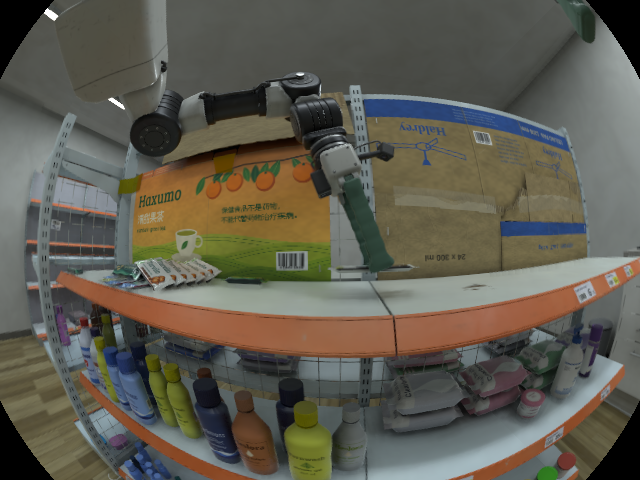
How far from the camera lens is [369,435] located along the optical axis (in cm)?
33.1

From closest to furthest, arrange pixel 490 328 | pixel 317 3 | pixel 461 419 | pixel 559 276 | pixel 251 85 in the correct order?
1. pixel 490 328
2. pixel 559 276
3. pixel 461 419
4. pixel 317 3
5. pixel 251 85

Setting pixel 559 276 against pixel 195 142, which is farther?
pixel 195 142

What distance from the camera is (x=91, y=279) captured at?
11.76 inches

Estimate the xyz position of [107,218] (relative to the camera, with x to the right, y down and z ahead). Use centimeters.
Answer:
(-306.9, -31.1, 202.7)

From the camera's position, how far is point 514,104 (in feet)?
4.764

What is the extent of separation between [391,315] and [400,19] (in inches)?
77.69

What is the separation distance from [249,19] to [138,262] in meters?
1.807

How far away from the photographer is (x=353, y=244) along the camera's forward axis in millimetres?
3145

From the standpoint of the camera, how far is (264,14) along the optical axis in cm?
92.0

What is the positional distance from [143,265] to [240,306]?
281 mm

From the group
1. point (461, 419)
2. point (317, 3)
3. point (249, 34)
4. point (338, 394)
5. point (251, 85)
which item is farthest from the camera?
point (251, 85)

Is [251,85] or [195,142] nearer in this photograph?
[195,142]

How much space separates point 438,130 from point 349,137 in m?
2.816

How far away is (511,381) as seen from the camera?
0.281 metres

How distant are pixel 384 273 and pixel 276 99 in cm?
41.4

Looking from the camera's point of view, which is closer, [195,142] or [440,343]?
[440,343]

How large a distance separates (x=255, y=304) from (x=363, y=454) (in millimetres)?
336

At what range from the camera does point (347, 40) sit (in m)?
1.233

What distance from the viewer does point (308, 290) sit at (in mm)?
369

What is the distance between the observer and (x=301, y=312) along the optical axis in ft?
0.743

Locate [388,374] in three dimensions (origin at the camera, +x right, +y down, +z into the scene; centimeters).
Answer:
(22.8, 44.8, 59.8)

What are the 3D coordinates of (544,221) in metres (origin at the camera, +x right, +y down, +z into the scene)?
(0.687, -0.057, 0.401)
